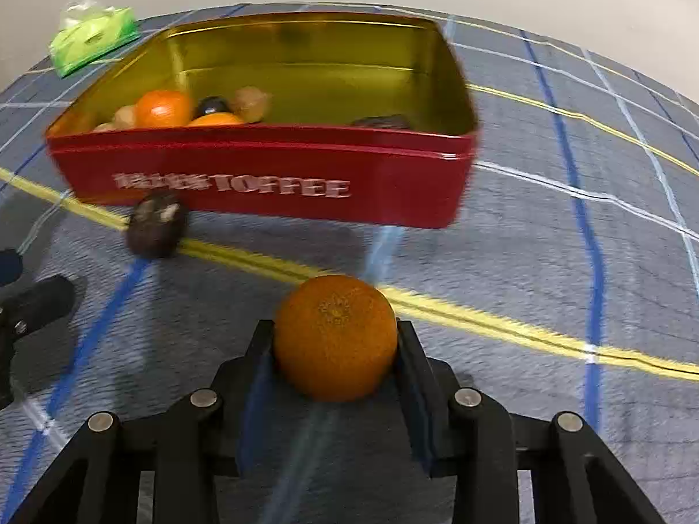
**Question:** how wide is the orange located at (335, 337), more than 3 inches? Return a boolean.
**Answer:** false

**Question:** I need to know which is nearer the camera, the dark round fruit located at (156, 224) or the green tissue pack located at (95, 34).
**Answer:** dark round fruit

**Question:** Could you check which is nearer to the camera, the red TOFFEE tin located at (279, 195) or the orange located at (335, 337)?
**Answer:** orange

